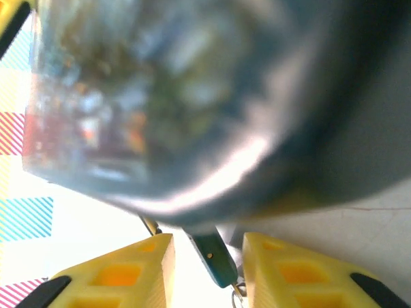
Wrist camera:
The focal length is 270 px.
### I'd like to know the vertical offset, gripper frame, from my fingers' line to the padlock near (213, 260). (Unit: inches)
down: 0.3 in

